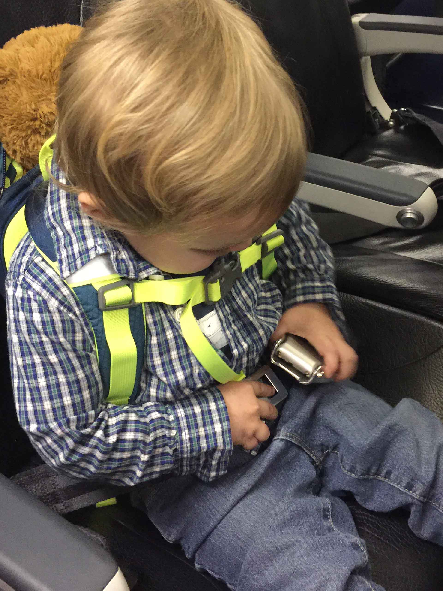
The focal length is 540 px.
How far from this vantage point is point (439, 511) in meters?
0.65

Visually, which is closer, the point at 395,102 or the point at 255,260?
the point at 255,260

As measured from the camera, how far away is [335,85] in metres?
1.18

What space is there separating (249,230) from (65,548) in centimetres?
32

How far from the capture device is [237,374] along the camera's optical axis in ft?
2.27

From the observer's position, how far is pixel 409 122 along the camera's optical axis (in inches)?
51.0

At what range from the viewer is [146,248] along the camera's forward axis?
584 mm

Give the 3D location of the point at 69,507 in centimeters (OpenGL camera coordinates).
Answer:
(-19, -27, -69)

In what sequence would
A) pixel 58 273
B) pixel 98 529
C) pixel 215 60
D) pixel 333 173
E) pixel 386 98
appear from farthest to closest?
pixel 386 98 → pixel 333 173 → pixel 98 529 → pixel 58 273 → pixel 215 60

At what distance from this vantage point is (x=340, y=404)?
2.45ft

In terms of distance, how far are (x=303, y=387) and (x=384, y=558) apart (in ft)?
0.79

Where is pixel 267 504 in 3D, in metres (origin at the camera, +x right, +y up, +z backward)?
(0.06, -0.25, -0.66)

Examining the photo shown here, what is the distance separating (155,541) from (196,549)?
2.5 inches

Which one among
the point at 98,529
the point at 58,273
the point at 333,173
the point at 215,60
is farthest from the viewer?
the point at 333,173

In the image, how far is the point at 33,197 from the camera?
618 millimetres

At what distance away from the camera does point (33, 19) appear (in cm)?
69

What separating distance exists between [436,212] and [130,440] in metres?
0.64

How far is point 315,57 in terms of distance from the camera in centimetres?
112

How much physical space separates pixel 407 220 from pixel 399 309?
16 centimetres

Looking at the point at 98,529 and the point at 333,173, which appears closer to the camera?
the point at 98,529

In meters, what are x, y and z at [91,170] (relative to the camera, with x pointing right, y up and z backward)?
(-0.12, 0.11, -0.48)

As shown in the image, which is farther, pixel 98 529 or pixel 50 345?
pixel 98 529

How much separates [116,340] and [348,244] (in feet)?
2.04
